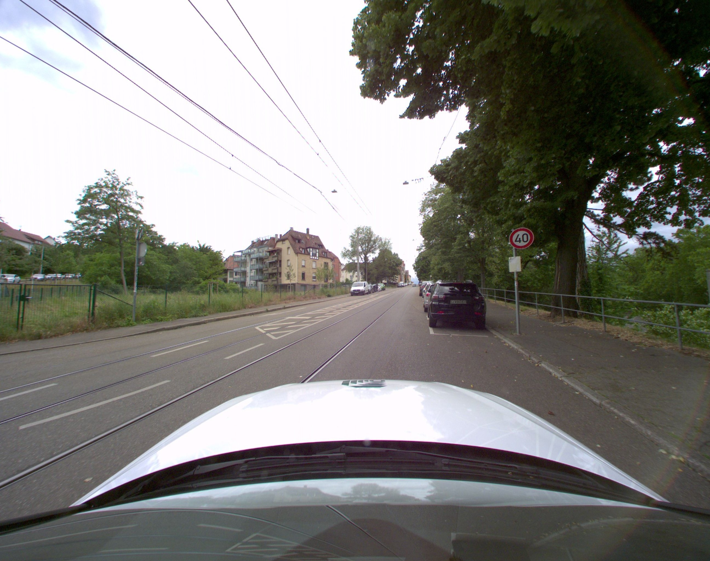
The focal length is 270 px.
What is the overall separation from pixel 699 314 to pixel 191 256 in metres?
77.2

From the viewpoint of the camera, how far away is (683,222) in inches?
426

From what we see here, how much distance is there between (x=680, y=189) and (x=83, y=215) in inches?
1885

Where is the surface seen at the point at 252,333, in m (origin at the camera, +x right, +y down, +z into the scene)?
(-3.41, 1.73, 8.48)

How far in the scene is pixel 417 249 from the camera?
32874 mm

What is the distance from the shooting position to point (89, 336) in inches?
329

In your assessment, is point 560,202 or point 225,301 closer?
point 560,202

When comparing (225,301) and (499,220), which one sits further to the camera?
(225,301)

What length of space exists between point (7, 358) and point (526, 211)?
587 inches

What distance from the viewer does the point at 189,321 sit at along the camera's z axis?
11.2 m

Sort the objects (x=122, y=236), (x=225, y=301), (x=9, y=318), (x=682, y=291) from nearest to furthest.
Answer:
1. (x=9, y=318)
2. (x=225, y=301)
3. (x=122, y=236)
4. (x=682, y=291)

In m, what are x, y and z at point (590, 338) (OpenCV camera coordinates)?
(5.46, 1.40, 6.28)

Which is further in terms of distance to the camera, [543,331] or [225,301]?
[225,301]

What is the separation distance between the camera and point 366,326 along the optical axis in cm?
917

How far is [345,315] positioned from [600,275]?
86.8 feet

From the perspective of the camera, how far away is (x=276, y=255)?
65.4 meters

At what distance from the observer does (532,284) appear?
1312 inches

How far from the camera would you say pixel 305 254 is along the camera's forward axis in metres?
64.9

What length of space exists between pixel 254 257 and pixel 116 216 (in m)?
39.0

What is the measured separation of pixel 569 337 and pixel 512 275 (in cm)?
3724

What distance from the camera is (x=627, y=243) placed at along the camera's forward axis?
24596 mm

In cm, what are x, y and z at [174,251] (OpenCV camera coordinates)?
(-4045, -602, 5788)

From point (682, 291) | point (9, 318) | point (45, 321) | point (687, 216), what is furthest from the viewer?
point (682, 291)
